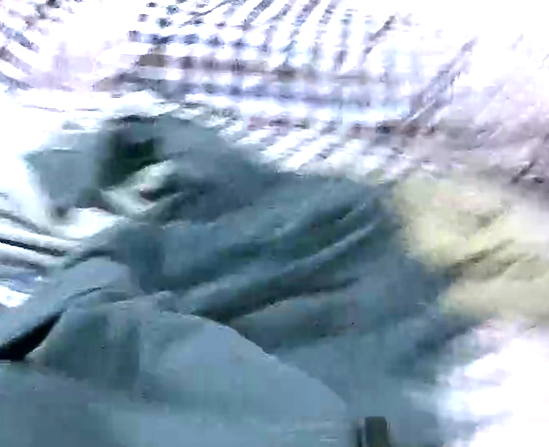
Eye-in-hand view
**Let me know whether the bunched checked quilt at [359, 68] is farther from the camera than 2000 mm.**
Nope

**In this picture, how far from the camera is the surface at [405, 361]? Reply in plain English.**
Approximately 397 mm.

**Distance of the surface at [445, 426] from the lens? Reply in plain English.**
The camera is 359 mm from the surface at [445, 426].

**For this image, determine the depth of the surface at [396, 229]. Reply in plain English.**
About 508 mm from the camera.

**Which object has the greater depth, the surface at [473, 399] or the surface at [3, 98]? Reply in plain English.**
The surface at [3, 98], it's more distant.

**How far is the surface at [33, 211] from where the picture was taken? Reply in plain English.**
Approximately 448 mm.

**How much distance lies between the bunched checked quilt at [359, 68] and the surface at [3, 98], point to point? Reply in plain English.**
Straight line: 729 mm.

